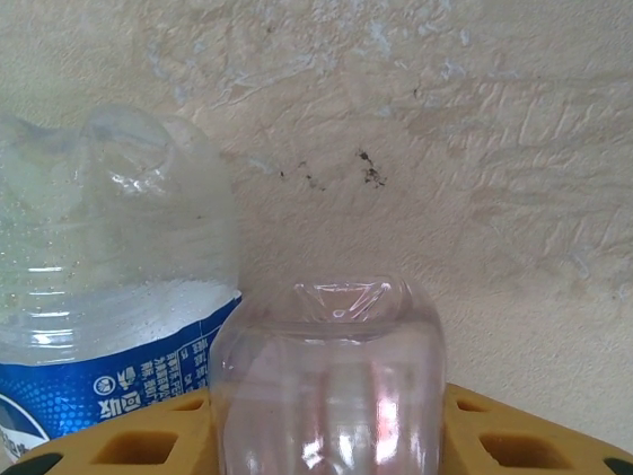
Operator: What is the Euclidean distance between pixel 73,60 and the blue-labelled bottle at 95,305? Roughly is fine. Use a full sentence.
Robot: A straight line from pixel 73,60 to the blue-labelled bottle at 95,305 would be 0.08 metres long.
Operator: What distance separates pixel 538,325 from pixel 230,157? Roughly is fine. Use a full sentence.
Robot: As the crow flies, pixel 538,325 to pixel 230,157 is 0.10 metres.
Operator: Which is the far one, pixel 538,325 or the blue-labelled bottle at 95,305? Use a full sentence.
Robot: Of pixel 538,325 and the blue-labelled bottle at 95,305, the one sitting further away is pixel 538,325.
